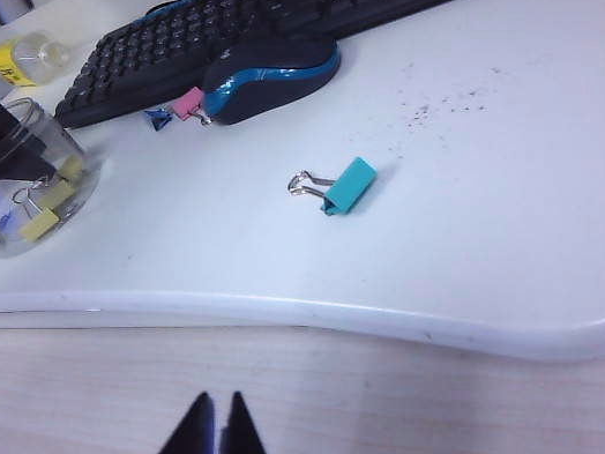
Operator: Is the mouse more than 0.022 metres in width?
Robot: Yes
Operator: As the camera sees it, how much left or right, up or down, and forward or back does the teal clip located at [348, 190] need to travel to get to the mouse located at [260, 75]? (Unit: m)
Robot: left by 0.041; up by 0.072; forward by 0.095
